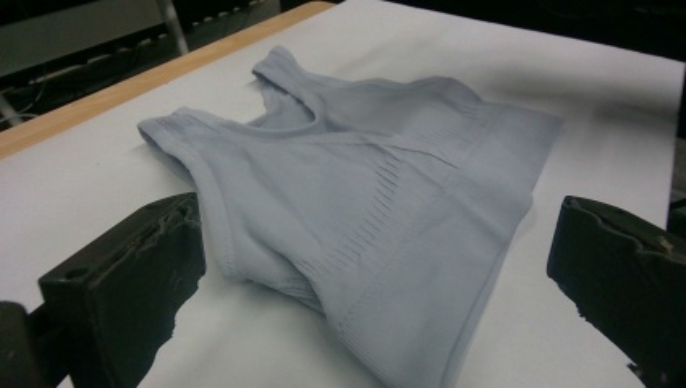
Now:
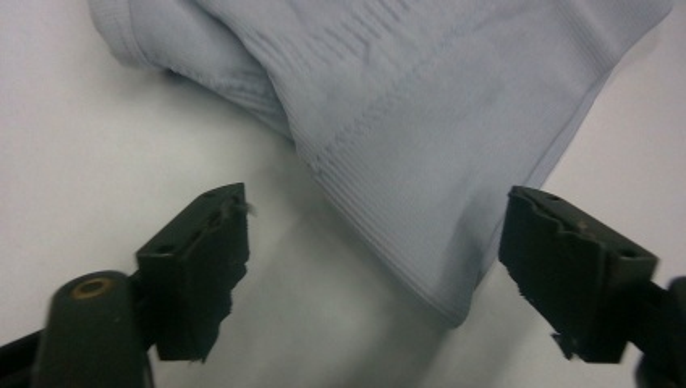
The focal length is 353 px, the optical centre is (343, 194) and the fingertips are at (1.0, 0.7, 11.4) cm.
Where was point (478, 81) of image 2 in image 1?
[425, 263]
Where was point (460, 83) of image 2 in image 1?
[414, 267]
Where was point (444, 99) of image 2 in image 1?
[406, 279]
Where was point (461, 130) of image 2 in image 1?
[420, 295]
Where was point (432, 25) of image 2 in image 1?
[393, 237]
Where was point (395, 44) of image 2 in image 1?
[374, 252]
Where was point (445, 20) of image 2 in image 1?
[400, 233]
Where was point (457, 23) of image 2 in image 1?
[407, 234]
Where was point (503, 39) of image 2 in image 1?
[436, 237]
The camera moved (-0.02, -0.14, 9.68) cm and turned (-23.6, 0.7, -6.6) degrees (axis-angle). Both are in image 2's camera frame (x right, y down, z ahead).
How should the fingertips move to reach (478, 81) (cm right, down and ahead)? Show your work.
Match in image 1: (425, 263)
Lens distortion: small
Without the rotation = (425, 263) rotated by (23.6, -0.7, 6.6) degrees = (420, 125)
Parallax in x = 420 − 478 = -58 px
Pixels from centre = 420 − 343 = 77 px
Depth = (focal length × move right − pixels from centre × move ahead) / parallax = (353 × (-0.02) − 77 × 9.68) / (-58) = (-7.06 − 745.36) / (-58) = -752.42 / (-58) = 13.0 cm
Right of the camera = (x − centre x) × depth / focal length = (478 − 343) × 13.0 / 353 = 5.0 cm
Down from the camera = (y − centre y) × depth / focal length = (81 − 194) × 13.0 / 353 = -4.2 cm
Offset = (right, down, depth) − fingertips = (5.0, -4.2, 13.0) − (1.0, 0.7, 11.4) = (4.0, -4.9, 1.6) cm
Would closing now pinch that exact spot? no
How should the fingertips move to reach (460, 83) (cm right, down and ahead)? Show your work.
Match in image 1: (414, 267)
Lens distortion: small
Without the rotation = (414, 267) rotated by (23.6, -0.7, 6.6) degrees = (409, 127)
Parallax in x = 409 − 460 = -51 px
Pixels from centre = 409 − 343 = 66 px
Depth = (focal length × move right − pixels from centre × move ahead) / parallax = (353 × (-0.02) − 66 × 9.68) / (-51) = (-7.06 − 638.88) / (-51) = -645.94 / (-51) = 12.7 cm
Right of the camera = (x − centre x) × depth / focal length = (460 − 343) × 12.7 / 353 = 4.2 cm
Down from the camera = (y − centre y) × depth / focal length = (83 − 194) × 12.7 / 353 = -4.0 cm
Offset = (right, down, depth) − fingertips = (4.2, -4.0, 12.7) − (1.0, 0.7, 11.4) = (3.2, -4.7, 1.3) cm
Would closing now pinch that exact spot? no
